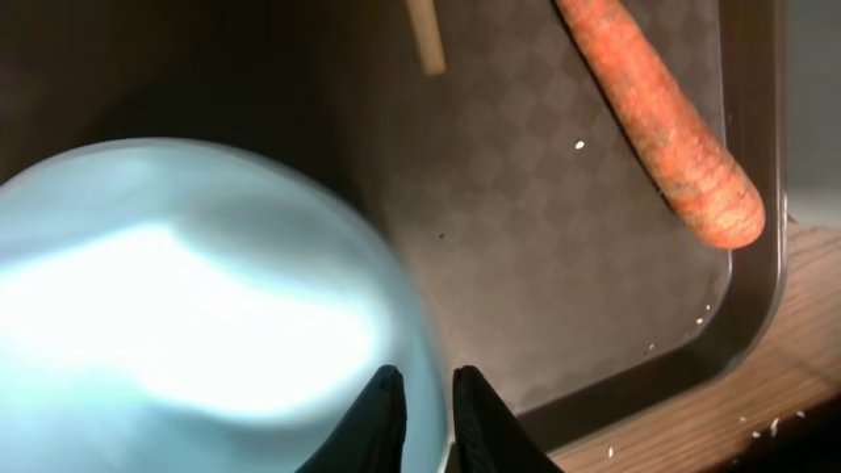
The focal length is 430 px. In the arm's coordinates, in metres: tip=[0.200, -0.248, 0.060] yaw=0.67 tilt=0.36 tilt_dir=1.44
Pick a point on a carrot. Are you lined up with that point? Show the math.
Carrot: pixel (699, 176)
Where the gripper would land: (373, 291)
Error right in the image ≈ 0.115 m
Error up in the image ≈ 0.044 m
Image right, in the arm's axes = (cos(yaw), sin(yaw)) = (cos(0.67), sin(0.67)) = (0.784, 0.621)
Image up, in the arm's axes = (-sin(yaw), cos(yaw)) = (-0.621, 0.784)
Move = error right × image right + error up × image up = 0.115 × (0.784, 0.621) + 0.044 × (-0.621, 0.784) = (0.063, 0.106) m
Target = tip + move = (0.200, -0.248) + (0.063, 0.106) = (0.263, -0.142) m
Length of the move = √(0.063² + 0.106²) = 0.123 m
Lined up (within 0.02 m)? 0.123 ≥ 0.02, so no
